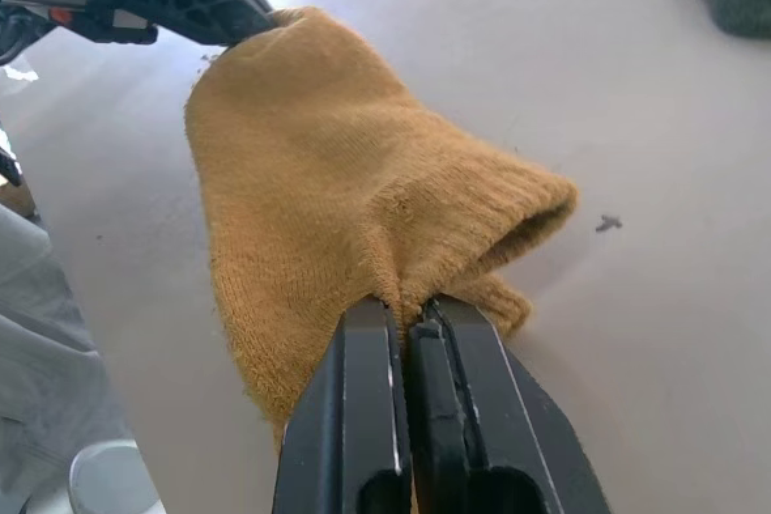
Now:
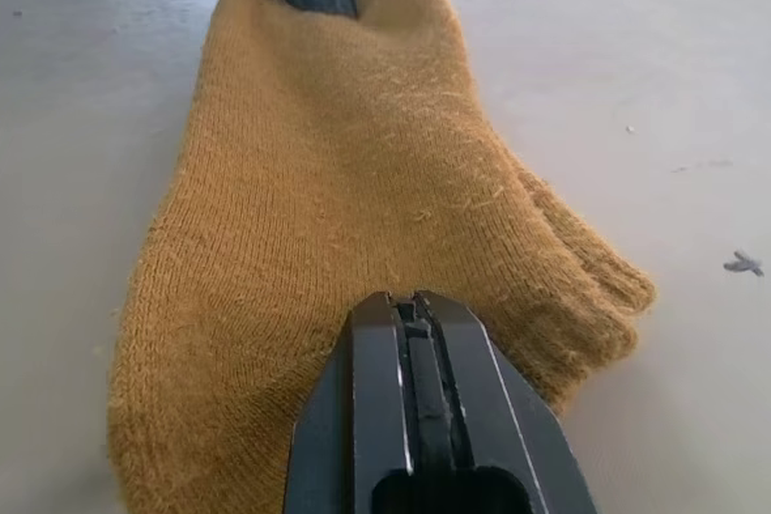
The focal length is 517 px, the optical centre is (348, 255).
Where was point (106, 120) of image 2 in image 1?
[187, 285]
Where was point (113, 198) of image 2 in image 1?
[213, 337]
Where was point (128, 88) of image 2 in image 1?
[190, 256]
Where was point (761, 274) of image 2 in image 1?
[620, 225]
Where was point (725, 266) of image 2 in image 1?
[596, 229]
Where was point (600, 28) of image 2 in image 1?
[486, 65]
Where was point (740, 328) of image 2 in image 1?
[613, 272]
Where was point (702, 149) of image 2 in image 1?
[574, 142]
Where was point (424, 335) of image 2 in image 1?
on the gripper
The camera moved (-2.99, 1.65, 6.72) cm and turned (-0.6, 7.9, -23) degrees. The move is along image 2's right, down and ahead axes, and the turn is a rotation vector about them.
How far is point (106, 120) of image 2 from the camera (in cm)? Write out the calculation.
In image 1: (187, 285)
Lens distortion: small
Without the rotation = (187, 285) rotated by (0.6, -7.9, 23) degrees = (109, 198)
Disparity in y = 198 − 120 = 78 px
Pixels from centre = 198 − 255 = -57 px
Depth = (focal length × move down − pixels from centre × move ahead) ÷ disparity = (517 × 1.65 − (-57) × 6.72) ÷ 78 = (853.05 − (-383.04)) ÷ 78 = 1236.09 ÷ 78 = 15.8 cm
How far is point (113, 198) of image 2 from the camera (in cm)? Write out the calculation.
In image 1: (213, 337)
Lens distortion: small
Without the rotation = (213, 337) rotated by (0.6, -7.9, 23) degrees = (114, 259)
Disparity in y = 259 − 198 = 61 px
Pixels from centre = 259 − 255 = 4 px
Depth = (focal length × move down − pixels from centre × move ahead) ÷ disparity = (517 × 1.65 − 4 × 6.72) ÷ 61 = (853.05 − 26.88) ÷ 61 = 826.17 ÷ 61 = 13.5 cm
